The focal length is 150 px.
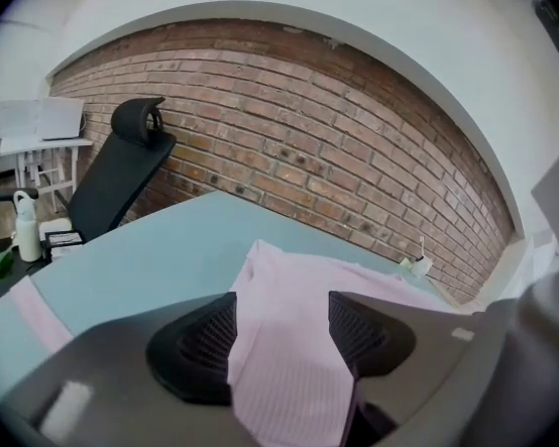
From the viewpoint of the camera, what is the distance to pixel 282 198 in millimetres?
546

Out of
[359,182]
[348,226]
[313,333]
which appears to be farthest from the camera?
[348,226]

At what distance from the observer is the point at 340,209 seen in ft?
1.77

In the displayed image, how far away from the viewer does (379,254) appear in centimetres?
58.9

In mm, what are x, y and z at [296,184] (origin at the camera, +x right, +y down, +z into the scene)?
(58, -139, 524)

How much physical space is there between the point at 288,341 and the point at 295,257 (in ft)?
0.57

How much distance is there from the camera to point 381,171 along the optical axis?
0.48 metres

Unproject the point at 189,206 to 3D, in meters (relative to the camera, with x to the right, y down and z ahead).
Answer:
(-0.227, -0.043, 0.350)

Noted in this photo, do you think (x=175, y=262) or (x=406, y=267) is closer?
(x=175, y=262)

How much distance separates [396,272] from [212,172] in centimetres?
79.6

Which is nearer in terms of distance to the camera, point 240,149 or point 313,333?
point 313,333

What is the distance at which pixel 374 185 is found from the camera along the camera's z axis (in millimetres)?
498

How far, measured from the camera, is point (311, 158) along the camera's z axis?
0.49m

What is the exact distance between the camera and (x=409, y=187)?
484mm

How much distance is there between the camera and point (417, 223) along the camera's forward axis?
52.7 centimetres

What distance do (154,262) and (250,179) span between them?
0.42 m

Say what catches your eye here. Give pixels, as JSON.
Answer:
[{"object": "pink fabric", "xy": [293, 369]}]

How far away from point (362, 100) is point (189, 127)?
25.40 inches
